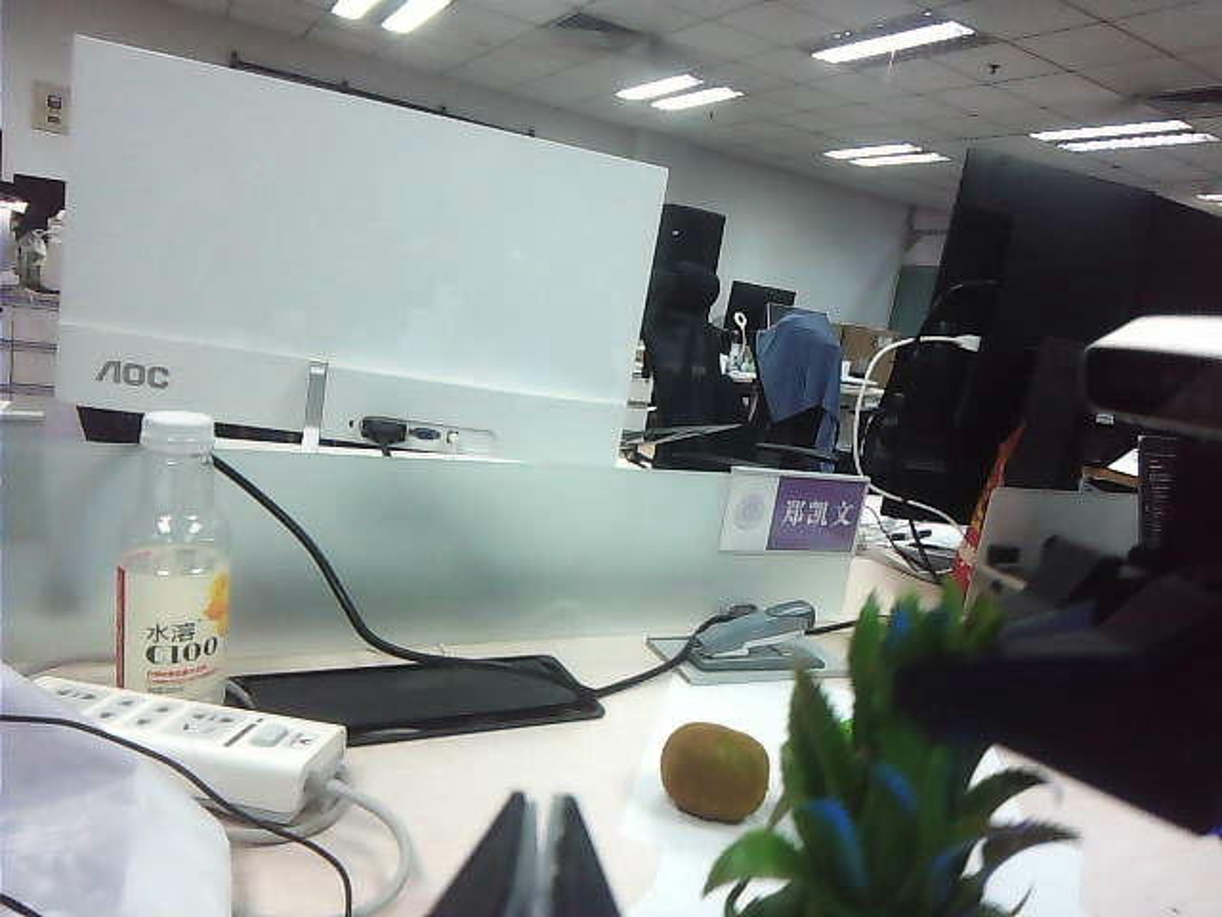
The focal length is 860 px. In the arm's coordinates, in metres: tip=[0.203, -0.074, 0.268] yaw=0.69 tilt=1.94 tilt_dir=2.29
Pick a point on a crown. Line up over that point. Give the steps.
Crown: at (869, 803)
Where the gripper would land: below the picture
Offset right in the picture ≈ 0.079 m
Offset up in the picture ≈ 0.125 m
Picture right, in the arm's axes = (cos(yaw), sin(yaw)) = (cos(0.69), sin(0.69)) = (0.771, 0.637)
Picture up, in the arm's axes = (-sin(yaw), cos(yaw)) = (-0.637, 0.771)
Move = offset right * picture right + offset up * picture up = 0.079 * (0.771, 0.637) + 0.125 * (-0.637, 0.771) = (-0.019, 0.147) m
Target = tip + move = (0.203, -0.074) + (-0.019, 0.147) = (0.184, 0.073) m
Distance to move = sqrt((-0.019)^2 + 0.147^2) = 0.148 m
Lined up before the move (within 0.02 m)? 0.148 >= 0.02, so no
